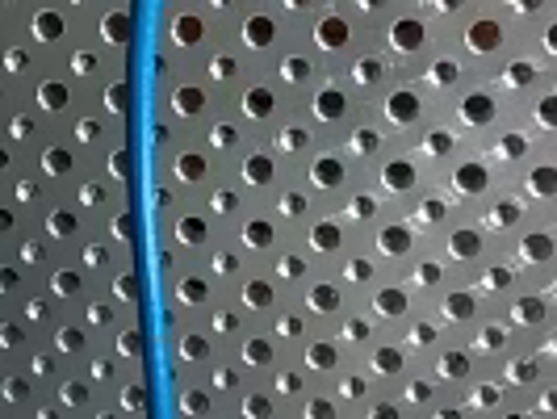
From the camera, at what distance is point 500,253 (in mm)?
370

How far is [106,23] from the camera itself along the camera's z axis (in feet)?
1.175

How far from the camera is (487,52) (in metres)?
0.349

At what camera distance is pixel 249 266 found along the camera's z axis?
0.380m

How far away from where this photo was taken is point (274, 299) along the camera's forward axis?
1.259 ft

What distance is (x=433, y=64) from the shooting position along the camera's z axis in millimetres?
352

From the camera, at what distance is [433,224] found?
369 millimetres

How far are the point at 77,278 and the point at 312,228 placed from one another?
7.6 cm

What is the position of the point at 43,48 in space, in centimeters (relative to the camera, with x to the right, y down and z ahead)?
(-6.7, -4.6, 36.2)

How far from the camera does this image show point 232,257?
1.267 ft

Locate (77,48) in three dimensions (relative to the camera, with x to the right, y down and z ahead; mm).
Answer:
(-57, -46, 360)

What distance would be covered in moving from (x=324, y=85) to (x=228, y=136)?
0.033 meters

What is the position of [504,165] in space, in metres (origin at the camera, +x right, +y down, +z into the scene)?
(0.063, -0.012, 0.360)

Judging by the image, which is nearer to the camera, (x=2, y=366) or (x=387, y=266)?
(x=387, y=266)

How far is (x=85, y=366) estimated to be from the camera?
1.311 ft

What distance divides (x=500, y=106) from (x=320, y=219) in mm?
60

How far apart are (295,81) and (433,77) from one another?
3.8cm

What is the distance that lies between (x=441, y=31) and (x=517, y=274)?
0.246 ft

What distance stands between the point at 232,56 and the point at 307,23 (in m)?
0.023
